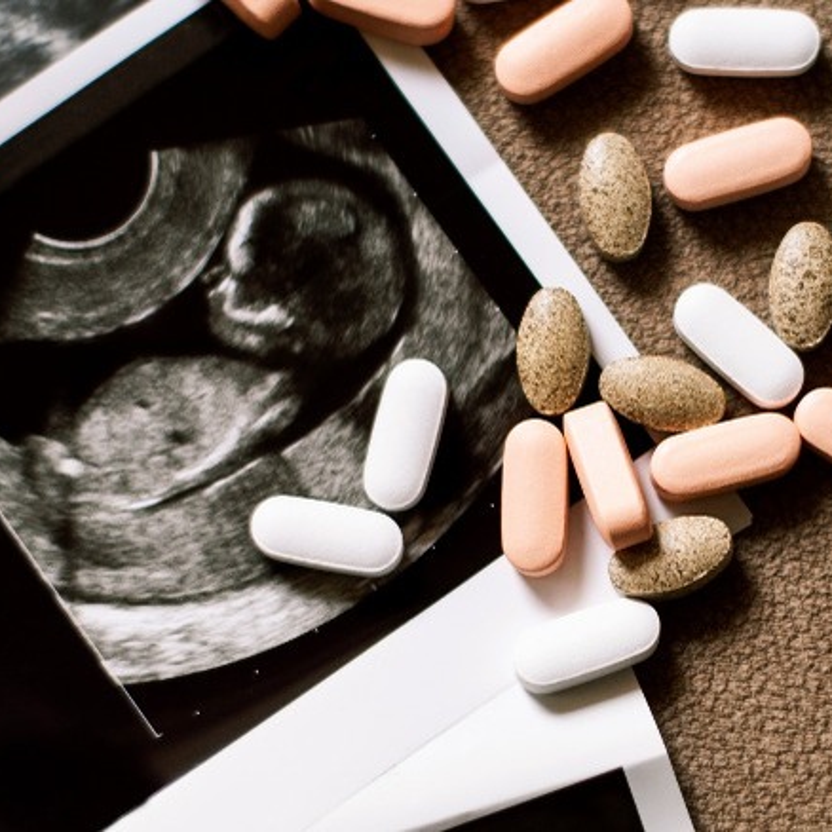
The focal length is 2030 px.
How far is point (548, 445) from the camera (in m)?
0.249
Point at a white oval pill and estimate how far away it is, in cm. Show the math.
Pixel: (327, 536)
Endpoints: (249, 521), (401, 549)
Size in pixels = √((401 − 249)² + (549 − 521)²) = 155 px
True size ≈ 1.9 cm
Distance = focal length × true size / size in pixels = 2030 × 1.9 / 155 = 24.9 cm
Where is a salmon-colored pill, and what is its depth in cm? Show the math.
Pixel: (534, 498)
Endpoints: (534, 420), (534, 576)
Size in pixels = 576 − 420 = 156 px
True size ≈ 1.9 cm
Distance = focal length × true size / size in pixels = 2030 × 1.9 / 156 = 24.7 cm
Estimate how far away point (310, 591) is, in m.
0.252
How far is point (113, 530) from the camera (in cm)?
25.3
